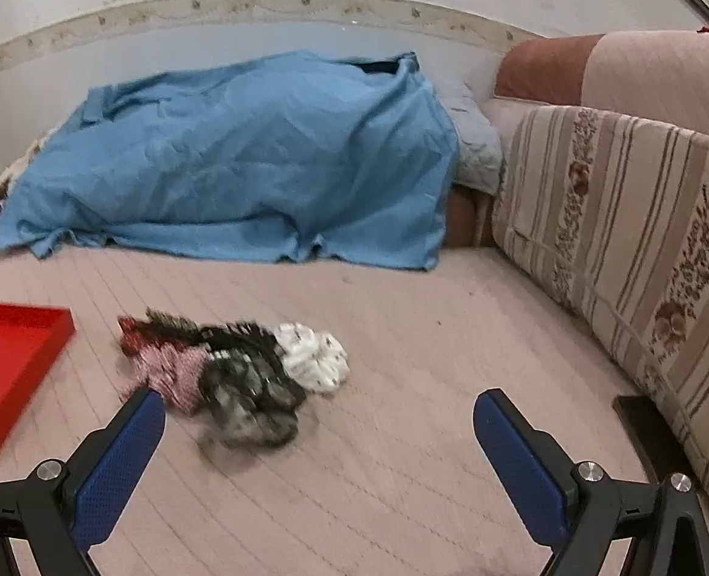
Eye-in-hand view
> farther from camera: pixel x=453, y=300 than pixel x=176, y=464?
Yes.
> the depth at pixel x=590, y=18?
0.828 m.
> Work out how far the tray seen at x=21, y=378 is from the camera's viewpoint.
0.249 m.
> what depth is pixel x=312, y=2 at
0.764 m.
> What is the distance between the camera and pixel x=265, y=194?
0.631 m.
